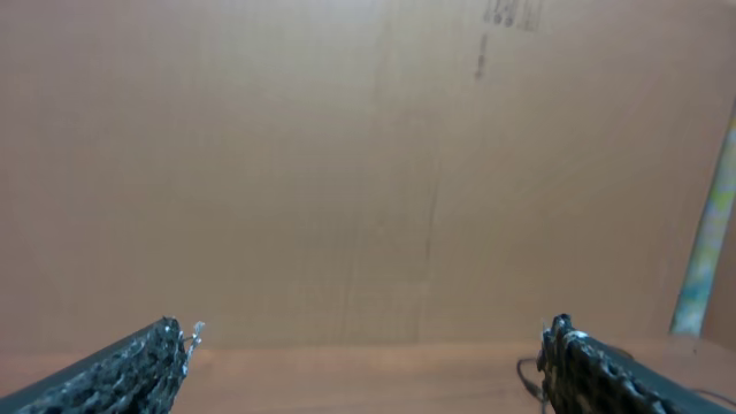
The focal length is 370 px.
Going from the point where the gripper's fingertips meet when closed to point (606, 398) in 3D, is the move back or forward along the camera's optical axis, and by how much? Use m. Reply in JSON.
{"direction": "back", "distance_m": 0.022}

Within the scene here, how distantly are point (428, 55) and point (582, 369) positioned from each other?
645 mm

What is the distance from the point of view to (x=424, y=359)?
2.170 feet

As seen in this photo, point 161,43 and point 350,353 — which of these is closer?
point 161,43

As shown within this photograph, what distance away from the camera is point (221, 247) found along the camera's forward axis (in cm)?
61.2

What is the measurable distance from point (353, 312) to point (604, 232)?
0.576 m

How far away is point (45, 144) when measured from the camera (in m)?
0.527

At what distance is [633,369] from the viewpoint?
0.069m

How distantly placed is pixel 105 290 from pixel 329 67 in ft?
1.640

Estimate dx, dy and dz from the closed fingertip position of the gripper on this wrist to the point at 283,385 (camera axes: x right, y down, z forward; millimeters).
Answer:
(-126, 229, 454)

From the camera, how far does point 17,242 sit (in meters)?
0.538

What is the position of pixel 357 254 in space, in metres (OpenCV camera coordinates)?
(-0.022, 0.084, 0.674)

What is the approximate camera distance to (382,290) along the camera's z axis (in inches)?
27.47

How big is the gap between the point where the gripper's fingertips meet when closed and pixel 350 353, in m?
0.606

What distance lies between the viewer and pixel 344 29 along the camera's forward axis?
0.606 meters

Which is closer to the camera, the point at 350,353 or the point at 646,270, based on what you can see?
the point at 350,353

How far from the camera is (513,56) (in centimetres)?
69.2

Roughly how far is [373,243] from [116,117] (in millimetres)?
447

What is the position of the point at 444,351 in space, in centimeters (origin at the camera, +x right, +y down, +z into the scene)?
(14.1, 27.0, 70.1)

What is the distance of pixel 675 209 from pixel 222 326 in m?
1.008

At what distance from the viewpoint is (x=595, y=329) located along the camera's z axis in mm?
853

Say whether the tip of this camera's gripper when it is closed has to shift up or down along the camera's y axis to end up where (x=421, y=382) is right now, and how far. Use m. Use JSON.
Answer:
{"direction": "down", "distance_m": 0.245}

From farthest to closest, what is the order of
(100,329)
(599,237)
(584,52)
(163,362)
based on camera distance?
(599,237) > (584,52) > (100,329) > (163,362)

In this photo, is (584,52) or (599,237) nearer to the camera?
(584,52)

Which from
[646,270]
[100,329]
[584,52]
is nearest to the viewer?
[100,329]

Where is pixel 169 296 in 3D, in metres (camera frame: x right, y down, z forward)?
(-0.324, 0.143, 0.603)

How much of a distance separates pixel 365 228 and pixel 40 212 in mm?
491
